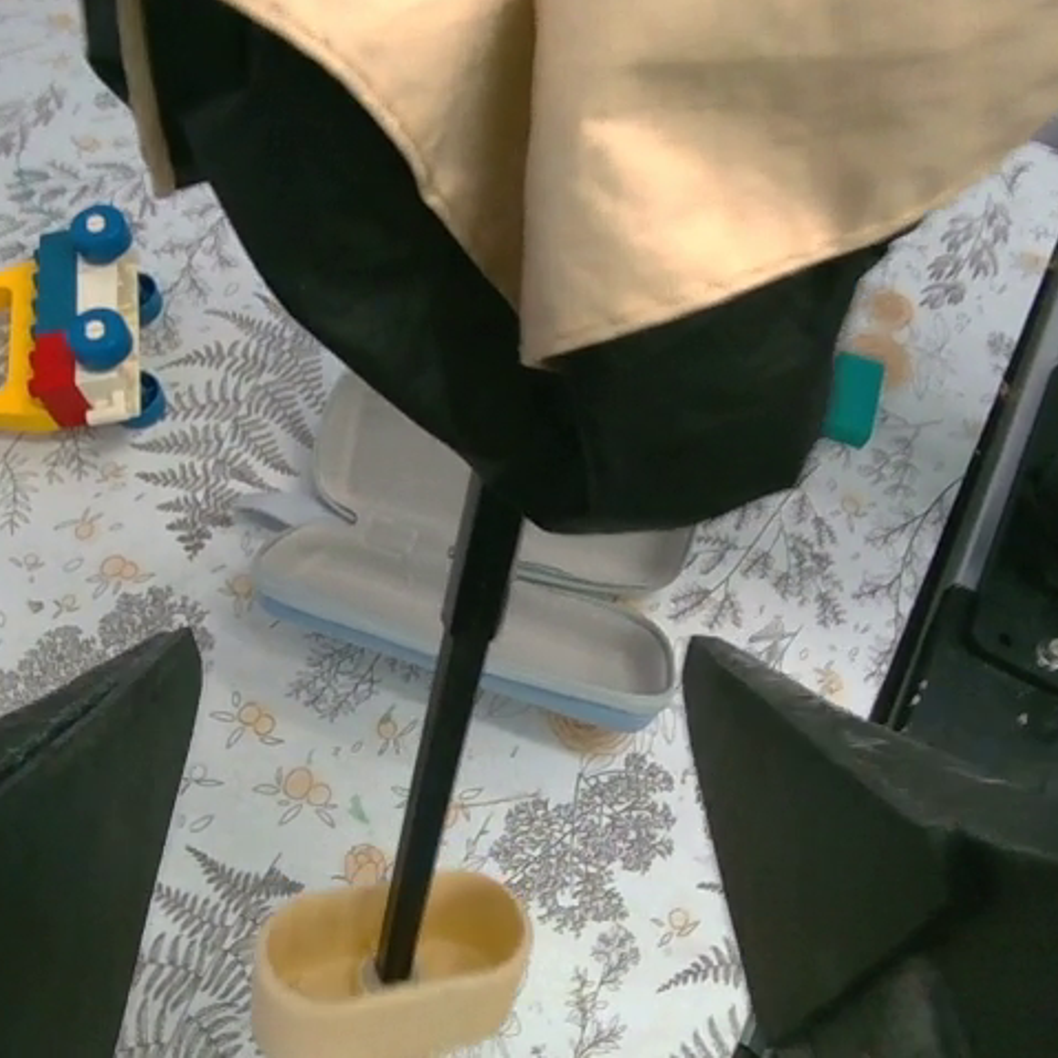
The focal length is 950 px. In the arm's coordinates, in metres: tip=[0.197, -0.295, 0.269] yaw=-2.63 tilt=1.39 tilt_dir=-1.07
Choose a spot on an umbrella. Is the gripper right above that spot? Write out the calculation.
Umbrella: pixel (703, 153)
Spot straight below the gripper: (436, 657)
Offset right in the image ~ 0.016 m
Offset up in the image ~ 0.005 m
Image right, in the arm's axes = (cos(yaw), sin(yaw)) = (cos(-2.63), sin(-2.63)) = (-0.872, -0.490)
Image up, in the arm's axes = (-sin(yaw), cos(yaw)) = (0.490, -0.872)
Move = offset right * image right + offset up * image up = 0.016 * (-0.872, -0.490) + 0.005 * (0.490, -0.872) = (-0.012, -0.012) m
Goal = tip + move = (0.197, -0.295) + (-0.012, -0.012) = (0.185, -0.307) m
Length of the move = sqrt((-0.012)**2 + (-0.012)**2) = 0.017 m
Lined up (within 0.02 m)? 0.017 < 0.02, so yes
